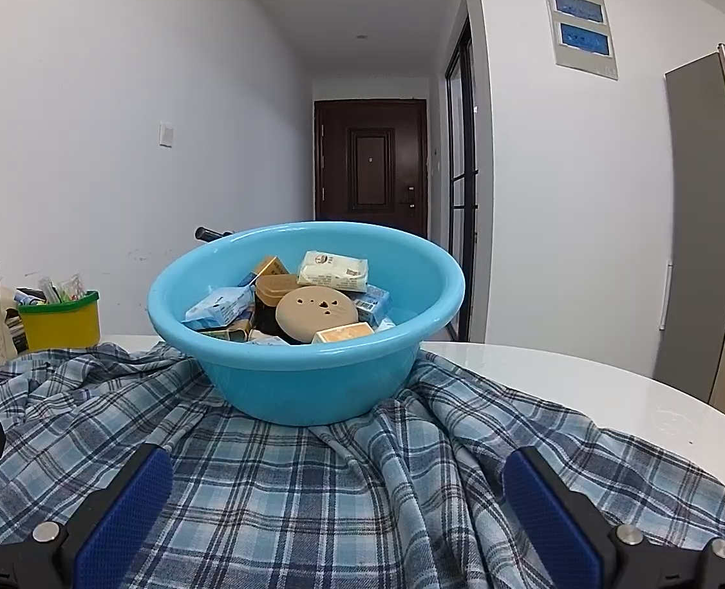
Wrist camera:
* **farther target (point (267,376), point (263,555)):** point (267,376)
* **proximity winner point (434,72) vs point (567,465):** point (567,465)
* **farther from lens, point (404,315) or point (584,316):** point (584,316)
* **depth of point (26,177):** 0.67 m
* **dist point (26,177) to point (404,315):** 0.94 m
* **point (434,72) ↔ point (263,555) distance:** 4.00 m
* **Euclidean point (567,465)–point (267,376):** 0.25 m
